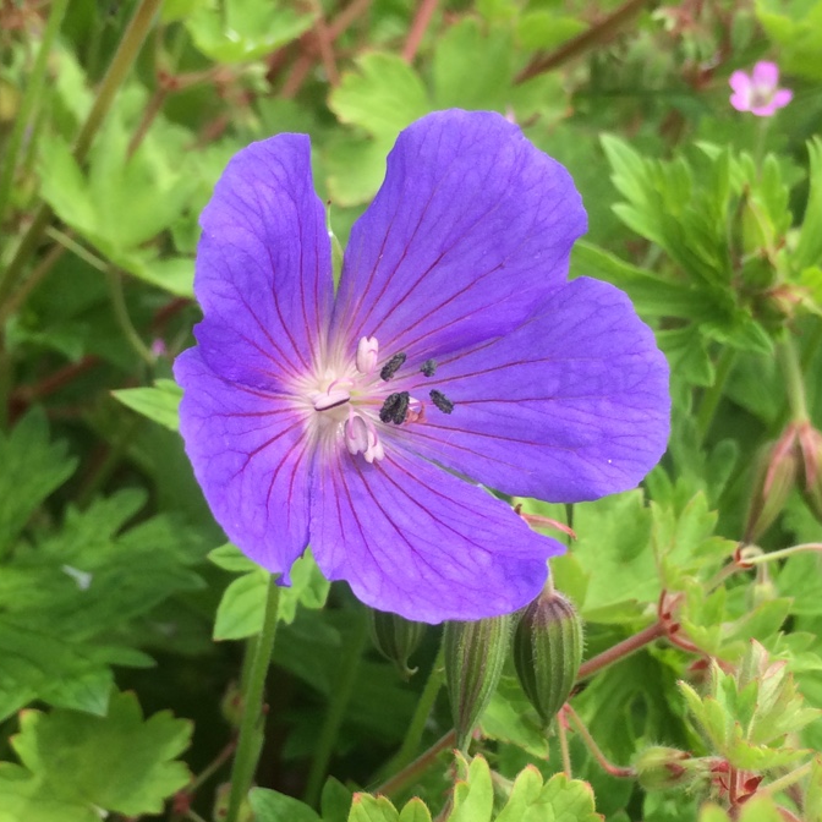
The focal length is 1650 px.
Camera distance of the point at column 387, row 281?
[1] 17 cm
[2] 8 cm
-> 1
Please tell me the depth of the hairy flower bud seen at column 473, row 668 as seen from the camera.
[1] 23 cm
[2] 16 cm
-> 2
How far away does the flower center seen at column 366, row 400 sit from the point where this was shot?
[1] 83 cm
[2] 38 cm
[3] 17 cm
-> 3
Which is the more faraway one, the point at column 367, row 740 or the green stem seen at column 247, row 724?
[1] the green stem seen at column 247, row 724
[2] the point at column 367, row 740
-> 2
the depth at the green flower bud seen at column 548, row 652?
[1] 5 cm
[2] 9 cm
[3] 30 cm
[4] 16 cm
-> 4
Has the point at column 406, row 286 got more than 20 cm of space between it and the camera?
[1] No
[2] Yes
-> 1
What's the distance from my viewpoint to the point at column 488, row 569?
[1] 23 cm
[2] 15 cm
-> 2
